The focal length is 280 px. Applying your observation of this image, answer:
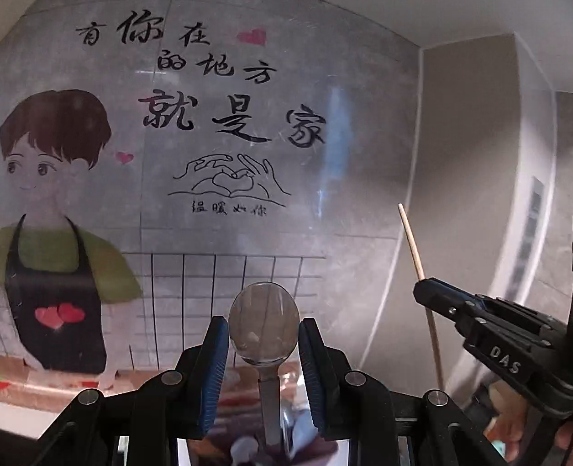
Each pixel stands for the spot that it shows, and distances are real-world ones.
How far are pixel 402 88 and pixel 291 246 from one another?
1.033 feet

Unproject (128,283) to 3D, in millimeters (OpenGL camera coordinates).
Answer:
(-202, -62, -315)

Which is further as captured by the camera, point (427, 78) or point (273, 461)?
point (427, 78)

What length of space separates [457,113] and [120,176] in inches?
18.53

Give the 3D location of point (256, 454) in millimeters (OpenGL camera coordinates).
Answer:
(-33, -287, -280)

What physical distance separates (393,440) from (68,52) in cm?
42.3

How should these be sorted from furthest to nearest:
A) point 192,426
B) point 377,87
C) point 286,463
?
point 377,87 → point 286,463 → point 192,426

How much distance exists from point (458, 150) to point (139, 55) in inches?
17.40

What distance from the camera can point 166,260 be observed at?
32.8cm

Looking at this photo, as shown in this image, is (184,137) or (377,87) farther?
(377,87)

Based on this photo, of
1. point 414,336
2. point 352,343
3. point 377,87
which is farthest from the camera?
point 352,343

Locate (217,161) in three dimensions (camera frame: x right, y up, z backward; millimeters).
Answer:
(-81, 86, -320)

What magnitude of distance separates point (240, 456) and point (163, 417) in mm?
321

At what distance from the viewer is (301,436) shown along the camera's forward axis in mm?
325

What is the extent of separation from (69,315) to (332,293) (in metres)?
0.402

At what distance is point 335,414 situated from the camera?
2.69 inches

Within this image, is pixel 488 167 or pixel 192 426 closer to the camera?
pixel 192 426

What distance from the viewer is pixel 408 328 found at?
1.391 feet

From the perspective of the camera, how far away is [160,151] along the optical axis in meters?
0.291

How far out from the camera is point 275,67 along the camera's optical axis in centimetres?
31.2

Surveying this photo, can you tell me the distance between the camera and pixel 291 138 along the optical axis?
34.5cm

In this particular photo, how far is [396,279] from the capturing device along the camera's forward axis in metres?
0.468

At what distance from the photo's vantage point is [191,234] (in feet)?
1.089
